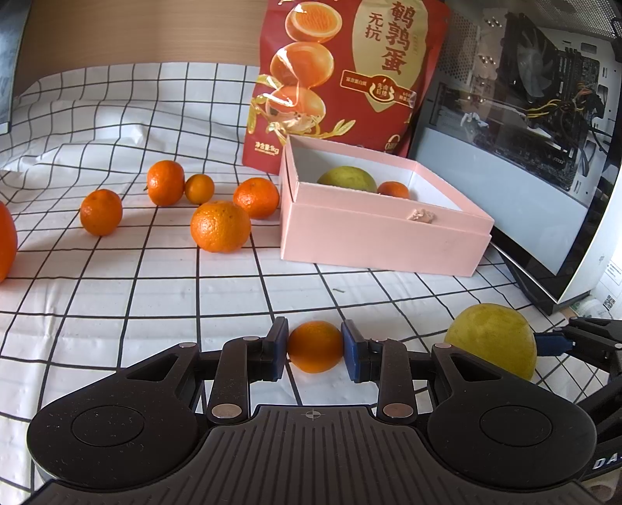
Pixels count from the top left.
Between the point at (286,385) and the point at (128,44), the one that comes first in depth is the point at (286,385).
Between the point at (413,422) and the point at (232,90), the one that comes first in depth is the point at (413,422).
Between the point at (518,410) and the point at (291,73), the one that comes first in depth is the point at (518,410).
The distance between the lens and the point at (299,352) is 0.133 m.
The distance of the point at (518,410) from the point at (299,352) is about 0.100 m.
Between the point at (128,44) and the point at (413,422), the distance is 0.550 m.
